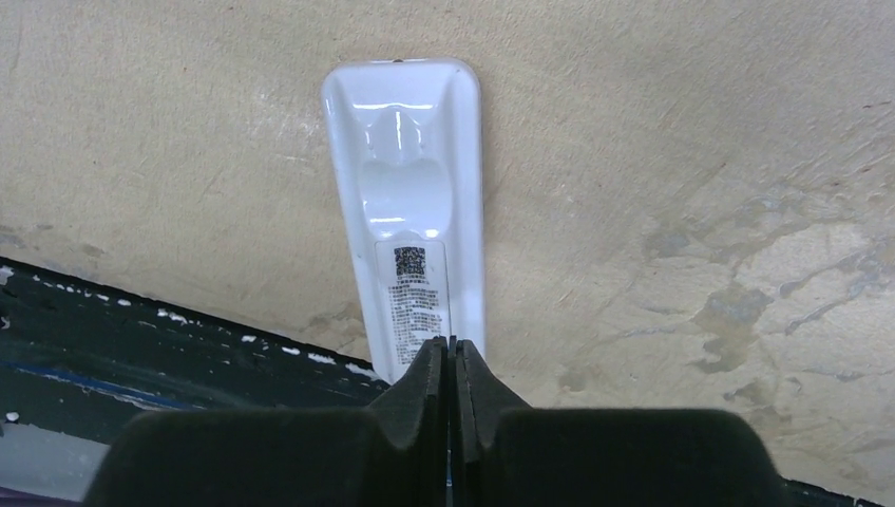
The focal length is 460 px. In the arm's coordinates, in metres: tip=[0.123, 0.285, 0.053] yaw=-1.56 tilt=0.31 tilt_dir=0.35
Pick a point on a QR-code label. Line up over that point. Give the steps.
QR-code label: pixel (408, 254)
Spot straight below the gripper: (457, 296)
Gap right in the image ≈ -0.017 m
Gap up in the image ≈ 0.018 m
Image right, in the arm's axes = (cos(yaw), sin(yaw)) = (cos(-1.56), sin(-1.56)) = (0.011, -1.000)
Image up, in the arm's axes = (-sin(yaw), cos(yaw)) = (1.000, 0.011)
Move = gap right × image right + gap up × image up = -0.017 × (0.011, -1.000) + 0.018 × (1.000, 0.011) = (0.018, 0.017) m
New position = tip + move = (0.123, 0.285) + (0.018, 0.017) = (0.141, 0.302) m
Distance to move = √(0.018² + 0.017²) = 0.025 m
Lined up before the move (within 0.02 m)? 0.025 ≥ 0.02, so no
